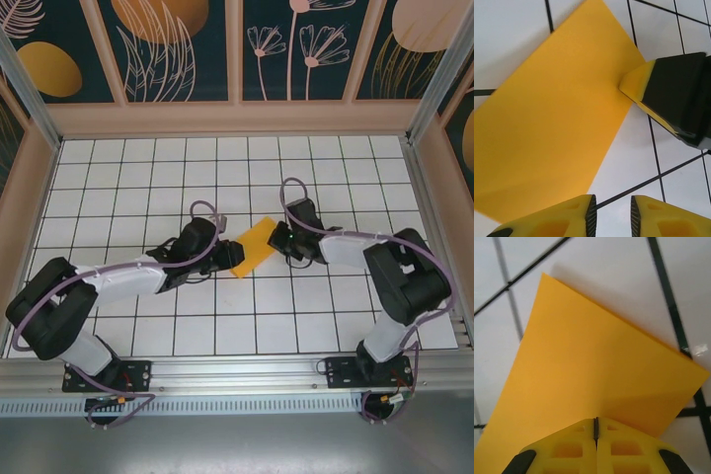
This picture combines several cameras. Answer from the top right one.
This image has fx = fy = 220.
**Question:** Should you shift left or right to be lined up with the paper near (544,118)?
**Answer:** left

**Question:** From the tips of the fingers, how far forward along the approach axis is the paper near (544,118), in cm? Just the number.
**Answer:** 8

